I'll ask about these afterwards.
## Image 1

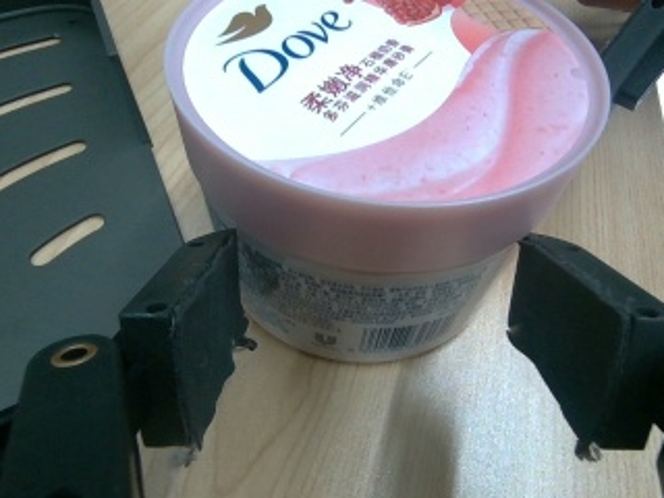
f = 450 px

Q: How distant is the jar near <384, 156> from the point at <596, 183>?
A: Around 0.144 m
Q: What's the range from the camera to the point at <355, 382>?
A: Around 0.128 m
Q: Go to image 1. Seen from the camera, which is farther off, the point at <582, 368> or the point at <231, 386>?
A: The point at <231, 386>
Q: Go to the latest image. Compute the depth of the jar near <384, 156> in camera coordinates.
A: Around 0.073 m
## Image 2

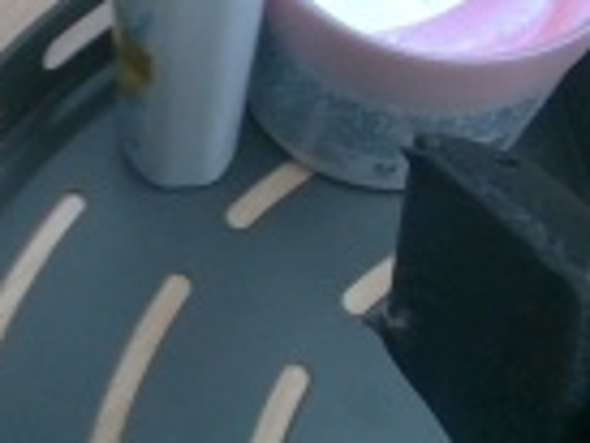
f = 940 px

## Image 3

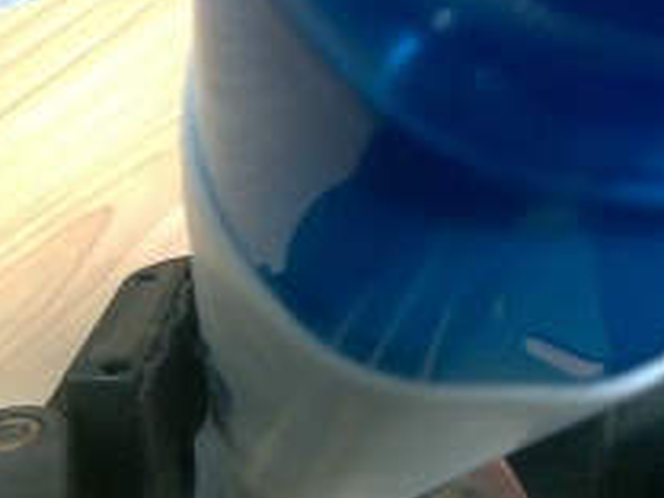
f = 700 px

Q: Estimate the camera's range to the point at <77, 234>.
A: Around 0.197 m
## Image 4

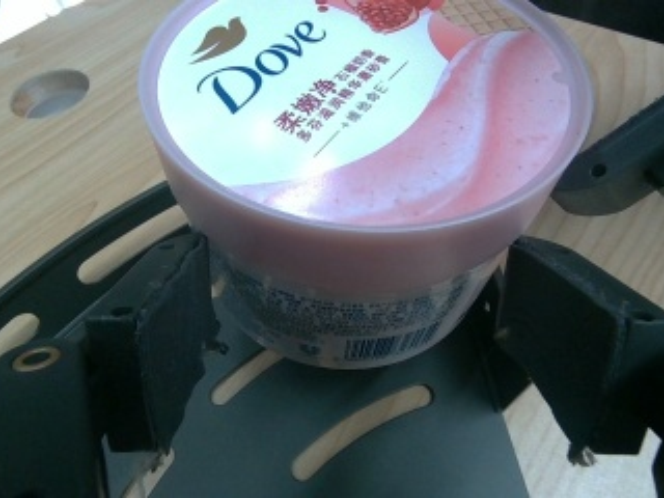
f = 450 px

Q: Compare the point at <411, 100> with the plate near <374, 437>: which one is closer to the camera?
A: The point at <411, 100>
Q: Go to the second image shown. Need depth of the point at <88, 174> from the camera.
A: Around 0.274 m
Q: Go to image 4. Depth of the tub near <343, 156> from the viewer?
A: Around 0.075 m
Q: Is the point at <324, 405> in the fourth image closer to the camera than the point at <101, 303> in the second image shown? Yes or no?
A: Yes
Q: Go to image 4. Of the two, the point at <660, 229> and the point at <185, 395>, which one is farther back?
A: The point at <660, 229>
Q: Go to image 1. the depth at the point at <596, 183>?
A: Around 0.179 m
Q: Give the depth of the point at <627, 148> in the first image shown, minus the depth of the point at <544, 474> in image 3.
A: 0.103 m
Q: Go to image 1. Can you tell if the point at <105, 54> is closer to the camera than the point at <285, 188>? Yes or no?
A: No
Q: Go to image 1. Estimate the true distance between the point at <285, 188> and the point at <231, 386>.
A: Around 0.072 m
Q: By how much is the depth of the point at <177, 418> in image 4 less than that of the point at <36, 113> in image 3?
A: 0.136 m
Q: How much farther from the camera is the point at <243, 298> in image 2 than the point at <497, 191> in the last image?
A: 0.193 m
